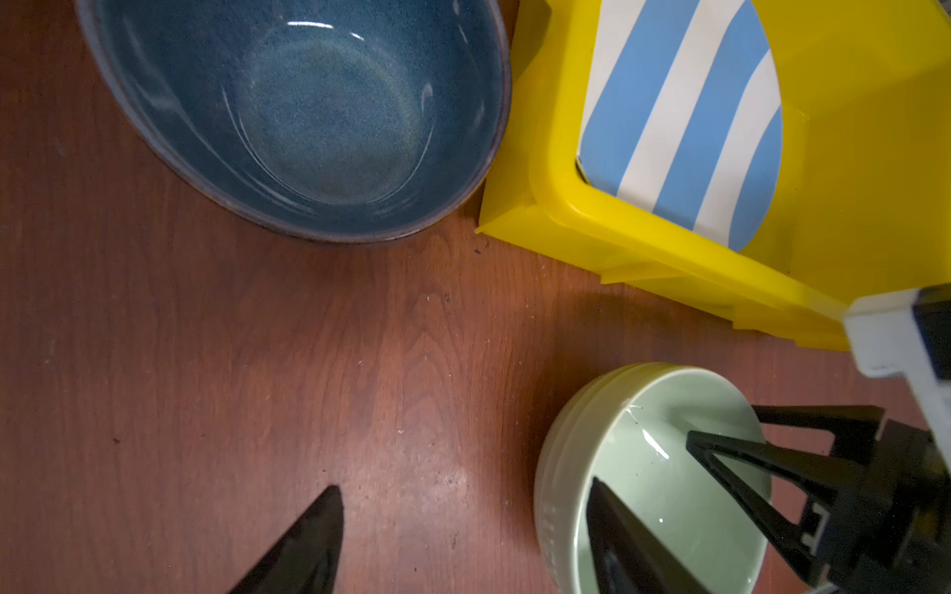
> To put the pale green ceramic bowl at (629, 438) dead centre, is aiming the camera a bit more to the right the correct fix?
Yes.
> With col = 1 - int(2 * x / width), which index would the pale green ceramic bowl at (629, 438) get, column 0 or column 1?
Column 0.
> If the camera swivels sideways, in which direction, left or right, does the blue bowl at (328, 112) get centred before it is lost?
Left.
